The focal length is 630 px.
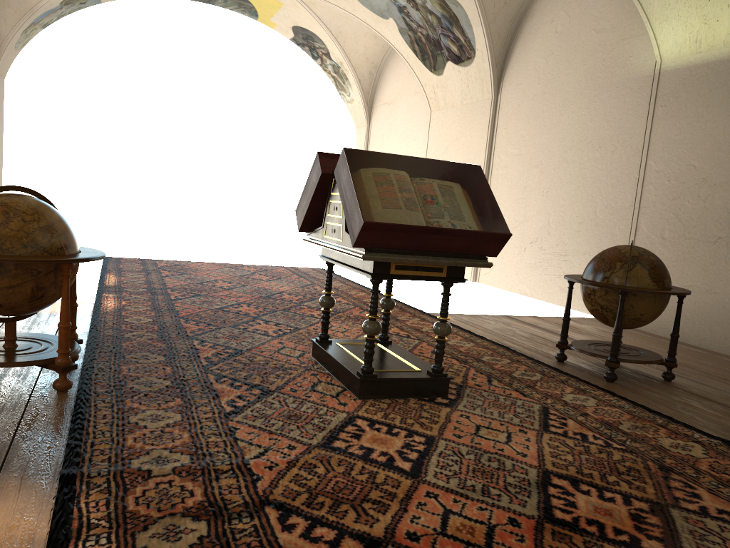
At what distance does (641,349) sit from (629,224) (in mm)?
3970

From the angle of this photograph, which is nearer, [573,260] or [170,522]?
[170,522]

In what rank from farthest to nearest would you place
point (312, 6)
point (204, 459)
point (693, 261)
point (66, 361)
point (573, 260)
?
point (312, 6) > point (573, 260) > point (693, 261) > point (66, 361) > point (204, 459)

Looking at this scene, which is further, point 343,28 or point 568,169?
point 343,28

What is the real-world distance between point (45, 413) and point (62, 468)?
95 cm

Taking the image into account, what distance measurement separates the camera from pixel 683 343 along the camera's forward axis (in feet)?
30.0

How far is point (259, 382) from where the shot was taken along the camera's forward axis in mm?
5164

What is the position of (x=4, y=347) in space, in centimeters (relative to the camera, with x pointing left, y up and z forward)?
(268, -46, 471)

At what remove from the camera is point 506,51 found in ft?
45.7

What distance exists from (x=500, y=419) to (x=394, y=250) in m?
1.53

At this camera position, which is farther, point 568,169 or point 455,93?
point 455,93

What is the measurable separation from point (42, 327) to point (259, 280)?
5.13m

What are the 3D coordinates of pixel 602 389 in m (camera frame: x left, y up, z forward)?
(-2.26, -0.98, 6.02)

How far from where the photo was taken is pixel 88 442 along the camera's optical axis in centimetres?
369

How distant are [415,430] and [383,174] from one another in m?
1.94

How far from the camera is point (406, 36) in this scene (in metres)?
16.2

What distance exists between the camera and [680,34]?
940 cm

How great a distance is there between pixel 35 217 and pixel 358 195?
2.28 meters

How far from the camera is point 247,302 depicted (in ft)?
29.1

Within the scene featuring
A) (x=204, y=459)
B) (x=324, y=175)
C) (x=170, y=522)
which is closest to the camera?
(x=170, y=522)

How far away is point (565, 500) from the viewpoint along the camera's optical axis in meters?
3.52

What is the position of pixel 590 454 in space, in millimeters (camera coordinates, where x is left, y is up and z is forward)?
(-1524, -1130, 4269)

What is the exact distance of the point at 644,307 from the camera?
644 centimetres
